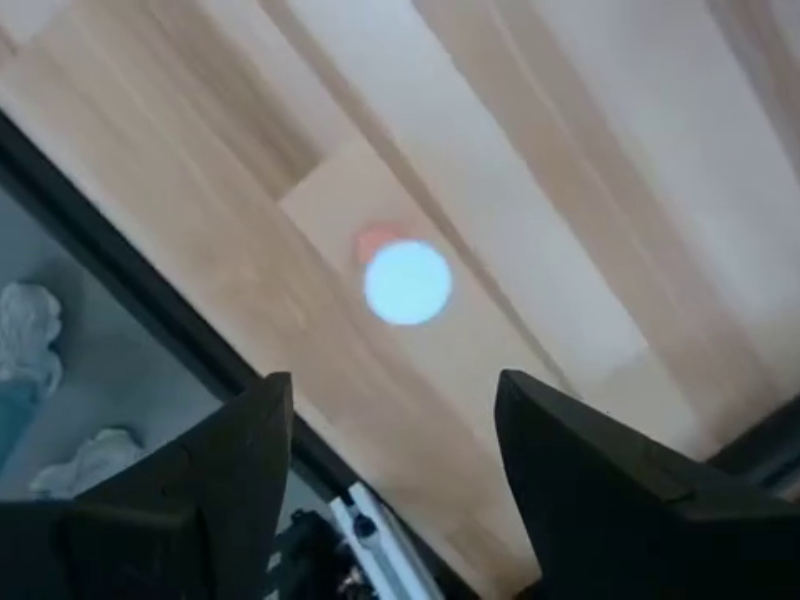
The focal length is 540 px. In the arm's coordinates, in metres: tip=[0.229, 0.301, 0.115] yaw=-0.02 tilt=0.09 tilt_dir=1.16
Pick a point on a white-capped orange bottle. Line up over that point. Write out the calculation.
White-capped orange bottle: at (409, 279)
Going straight down, the gripper lands at: (372, 313)
Error right in the image ≈ 0.011 m
Error up in the image ≈ 0.010 m
Image right, in the arm's axes = (cos(yaw), sin(yaw)) = (cos(-0.02), sin(-0.02)) = (1.000, -0.020)
Image up, in the arm's axes = (-sin(yaw), cos(yaw)) = (0.020, 1.000)
Move = error right * image right + error up * image up = 0.011 * (1.000, -0.020) + 0.010 * (0.020, 1.000) = (0.011, 0.010) m
Target = tip + move = (0.229, 0.301) + (0.011, 0.010) = (0.240, 0.311) m
Length of the move = sqrt(0.011^2 + 0.010^2) = 0.015 m
Lined up already (within 0.02 m)? 0.015 < 0.02, so yes
